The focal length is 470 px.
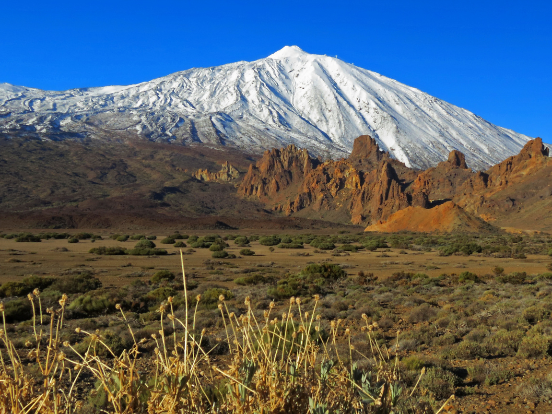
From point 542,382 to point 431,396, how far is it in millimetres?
1521

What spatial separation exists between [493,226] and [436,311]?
60.4 metres

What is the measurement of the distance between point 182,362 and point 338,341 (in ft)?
23.2

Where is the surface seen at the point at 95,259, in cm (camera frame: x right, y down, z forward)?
(-1109, 320, 2899)

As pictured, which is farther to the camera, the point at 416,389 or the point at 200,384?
the point at 416,389

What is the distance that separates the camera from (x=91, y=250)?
3428 centimetres

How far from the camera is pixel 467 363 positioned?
692 centimetres

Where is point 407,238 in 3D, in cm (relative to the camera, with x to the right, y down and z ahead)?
(1535, 362, 5406)

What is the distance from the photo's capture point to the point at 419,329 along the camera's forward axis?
30.7 ft

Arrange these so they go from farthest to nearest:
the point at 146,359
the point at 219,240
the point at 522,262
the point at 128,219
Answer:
1. the point at 128,219
2. the point at 219,240
3. the point at 522,262
4. the point at 146,359

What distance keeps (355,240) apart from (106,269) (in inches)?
1380

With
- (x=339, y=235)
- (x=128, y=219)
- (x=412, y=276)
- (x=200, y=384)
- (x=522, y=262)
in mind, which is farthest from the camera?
(x=128, y=219)

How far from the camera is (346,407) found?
2.12 metres

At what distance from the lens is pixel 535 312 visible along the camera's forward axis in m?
10.3

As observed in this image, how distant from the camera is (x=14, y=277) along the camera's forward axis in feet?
65.4

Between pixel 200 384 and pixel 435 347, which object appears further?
pixel 435 347

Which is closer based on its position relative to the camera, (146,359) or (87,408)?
(87,408)

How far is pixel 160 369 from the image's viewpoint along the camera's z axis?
2767 mm

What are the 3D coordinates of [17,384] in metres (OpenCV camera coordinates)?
(-0.88, 0.60, 1.62)

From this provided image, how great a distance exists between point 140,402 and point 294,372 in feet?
2.22

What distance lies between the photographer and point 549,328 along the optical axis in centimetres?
877

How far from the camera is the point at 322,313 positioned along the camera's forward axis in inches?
451

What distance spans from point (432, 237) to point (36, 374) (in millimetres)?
50913
